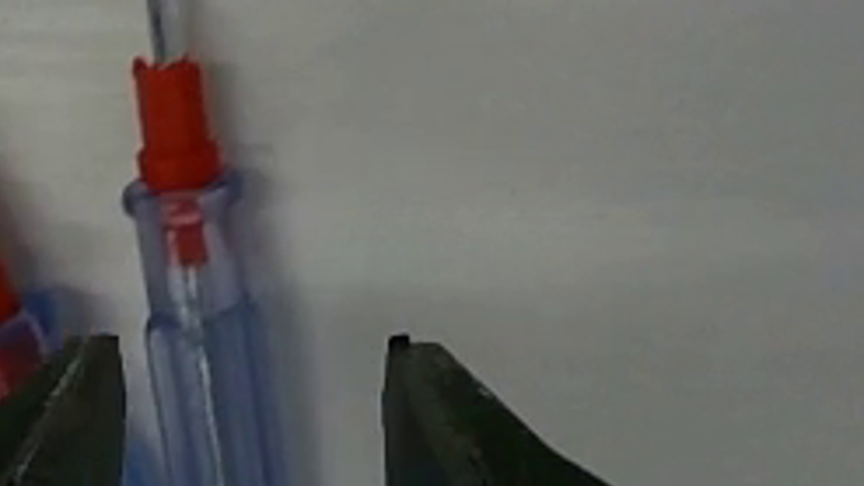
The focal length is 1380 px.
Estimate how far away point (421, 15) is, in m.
0.179
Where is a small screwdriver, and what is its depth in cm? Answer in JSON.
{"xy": [208, 372], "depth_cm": 18.9}
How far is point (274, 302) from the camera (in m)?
0.192
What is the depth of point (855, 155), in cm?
18.0
